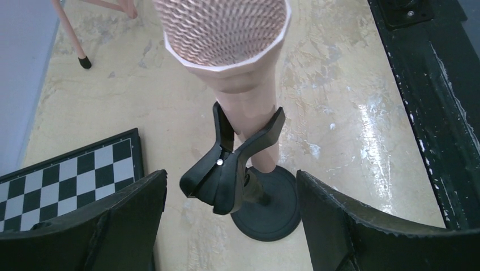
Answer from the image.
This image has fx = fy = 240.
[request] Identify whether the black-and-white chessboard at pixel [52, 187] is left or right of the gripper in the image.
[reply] Left.
